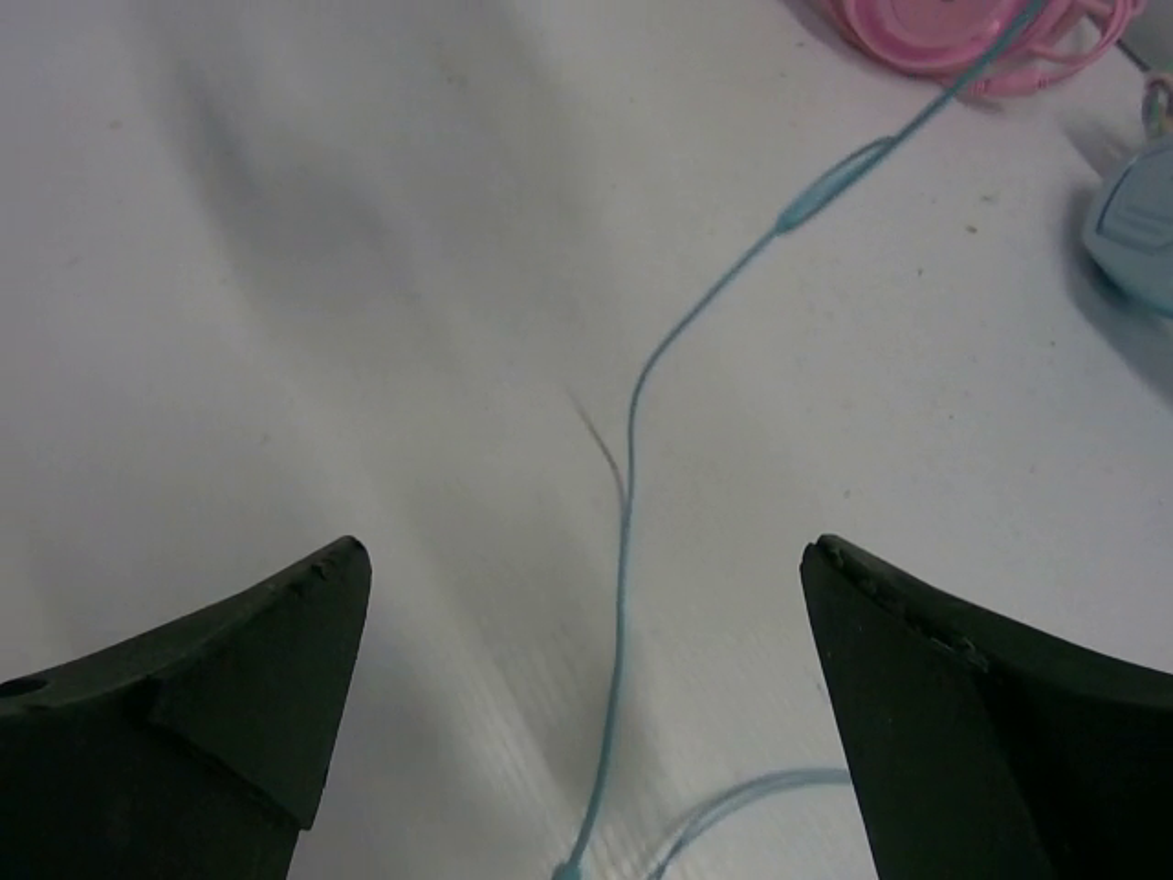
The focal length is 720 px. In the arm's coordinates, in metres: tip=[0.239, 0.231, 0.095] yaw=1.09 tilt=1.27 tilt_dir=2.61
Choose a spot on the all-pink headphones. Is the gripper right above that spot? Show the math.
All-pink headphones: pixel (926, 37)
Spot straight below the gripper: (534, 643)
Gap right in the picture ≈ 0.189 m
Gap up in the picture ≈ 0.301 m
Picture right, in the arm's axes = (cos(yaw), sin(yaw)) = (cos(1.09), sin(1.09)) = (0.462, 0.887)
Picture up, in the arm's axes = (-sin(yaw), cos(yaw)) = (-0.887, 0.462)
Move = gap right × picture right + gap up × picture up = 0.189 × (0.462, 0.887) + 0.301 × (-0.887, 0.462) = (-0.180, 0.307) m
Target = tip + move = (0.239, 0.231) + (-0.180, 0.307) = (0.059, 0.538) m
Distance to move = √((-0.180)² + 0.307²) = 0.356 m
Lined up (within 0.02 m)? 0.356 ≥ 0.02, so no
